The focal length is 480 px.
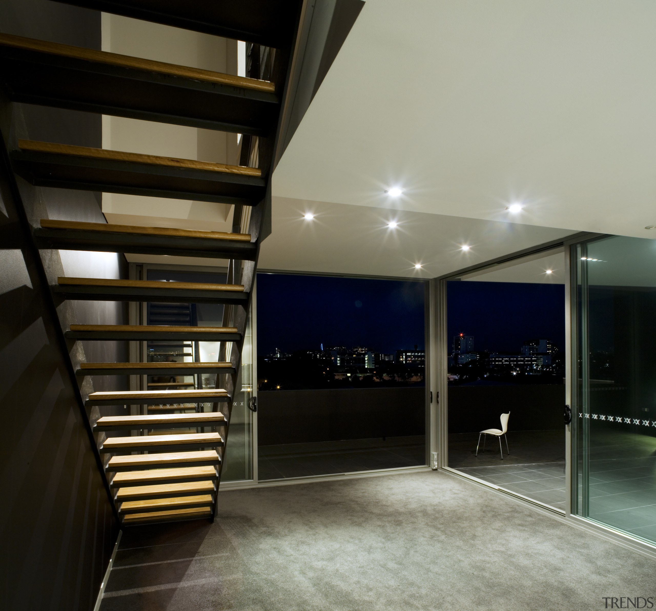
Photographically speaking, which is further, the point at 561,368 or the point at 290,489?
the point at 561,368

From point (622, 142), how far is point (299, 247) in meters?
3.21

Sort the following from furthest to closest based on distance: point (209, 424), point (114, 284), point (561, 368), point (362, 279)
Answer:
point (561, 368) > point (362, 279) > point (209, 424) > point (114, 284)

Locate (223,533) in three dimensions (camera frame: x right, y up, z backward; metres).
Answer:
(-0.88, -1.92, -4.02)

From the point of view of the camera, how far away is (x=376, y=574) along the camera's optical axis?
327 cm

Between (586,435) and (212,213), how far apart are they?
378cm

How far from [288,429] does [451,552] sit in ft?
15.0

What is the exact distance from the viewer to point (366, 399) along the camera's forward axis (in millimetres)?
8391

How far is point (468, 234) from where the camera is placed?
4262 millimetres

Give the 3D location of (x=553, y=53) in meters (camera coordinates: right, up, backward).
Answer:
(0.70, 0.79, -1.49)

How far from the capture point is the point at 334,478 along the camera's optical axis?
19.0ft

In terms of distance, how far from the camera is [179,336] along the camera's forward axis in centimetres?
215

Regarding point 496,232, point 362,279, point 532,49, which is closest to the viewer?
point 532,49

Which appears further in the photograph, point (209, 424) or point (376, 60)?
point (209, 424)

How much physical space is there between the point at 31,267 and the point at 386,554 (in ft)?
10.3

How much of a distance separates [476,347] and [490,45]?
939cm

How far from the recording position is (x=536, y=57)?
1.51m

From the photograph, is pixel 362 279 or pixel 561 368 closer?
pixel 362 279

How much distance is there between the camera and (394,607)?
285 cm

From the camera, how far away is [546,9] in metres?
1.31

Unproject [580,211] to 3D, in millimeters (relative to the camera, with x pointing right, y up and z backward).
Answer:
(1640, 615, -3109)

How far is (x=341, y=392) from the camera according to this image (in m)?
8.28

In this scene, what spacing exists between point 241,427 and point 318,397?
2658 mm
